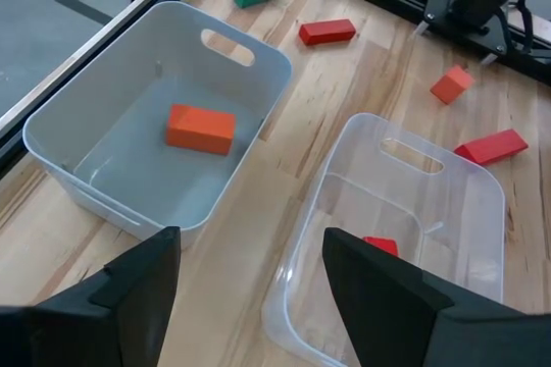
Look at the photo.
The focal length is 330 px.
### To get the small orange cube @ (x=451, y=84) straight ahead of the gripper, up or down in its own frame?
In the tool frame, pointing straight at the small orange cube @ (x=451, y=84) requires the gripper to move up.

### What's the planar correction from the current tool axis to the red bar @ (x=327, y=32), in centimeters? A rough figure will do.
The alignment correction needed for the red bar @ (x=327, y=32) in gripper coordinates is 12 centimeters right and 10 centimeters up.

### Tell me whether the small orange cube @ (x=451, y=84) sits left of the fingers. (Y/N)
N

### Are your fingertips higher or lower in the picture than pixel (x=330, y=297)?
The fingertips are higher in the picture.

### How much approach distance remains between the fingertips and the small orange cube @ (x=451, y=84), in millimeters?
Measured along the approach axis, the fingertips are short of the small orange cube @ (x=451, y=84) by 343 millimeters.

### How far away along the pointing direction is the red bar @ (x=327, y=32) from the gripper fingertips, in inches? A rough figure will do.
The forward distance from the fingertips along the approach axis to the red bar @ (x=327, y=32) is 15 inches.

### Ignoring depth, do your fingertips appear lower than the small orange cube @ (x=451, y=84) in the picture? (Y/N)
Y.

